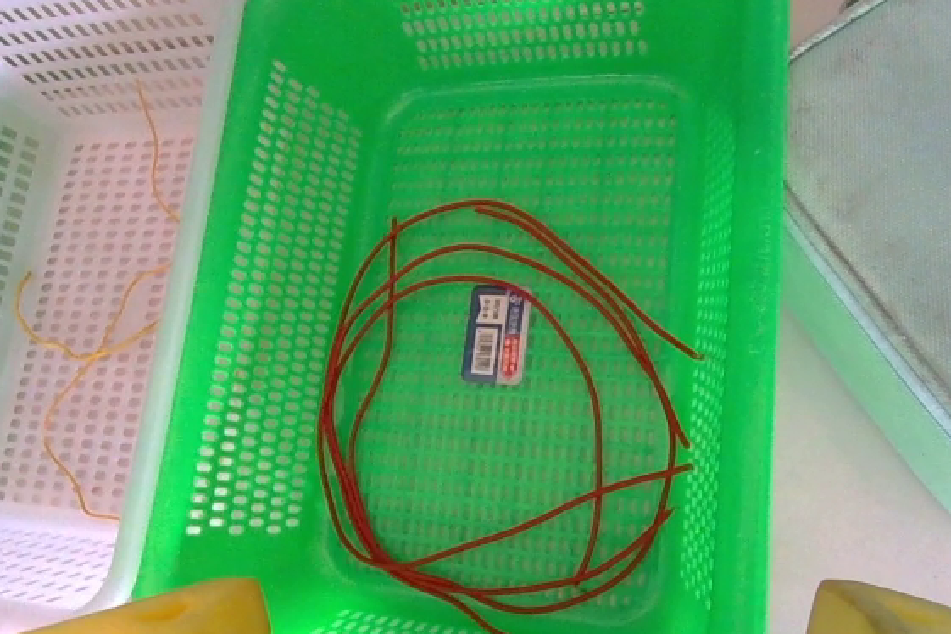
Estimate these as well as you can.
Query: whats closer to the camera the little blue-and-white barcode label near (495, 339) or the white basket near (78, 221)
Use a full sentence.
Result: Weighing the little blue-and-white barcode label near (495, 339) against the white basket near (78, 221) for camera distance, the nearer is the little blue-and-white barcode label.
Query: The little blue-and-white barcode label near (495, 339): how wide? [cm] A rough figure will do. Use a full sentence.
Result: Side to side, the width of the little blue-and-white barcode label near (495, 339) is about 3cm.
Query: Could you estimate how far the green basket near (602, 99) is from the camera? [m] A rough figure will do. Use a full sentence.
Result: Along the camera's viewing axis, the green basket near (602, 99) is 0.38m out.
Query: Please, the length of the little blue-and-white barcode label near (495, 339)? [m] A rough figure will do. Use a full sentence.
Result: Based on the photo, the length of the little blue-and-white barcode label near (495, 339) is estimated at 0.05m.
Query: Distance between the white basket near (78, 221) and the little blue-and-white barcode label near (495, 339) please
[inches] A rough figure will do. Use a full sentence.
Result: The distance from the white basket near (78, 221) to the little blue-and-white barcode label near (495, 339) is 13in.
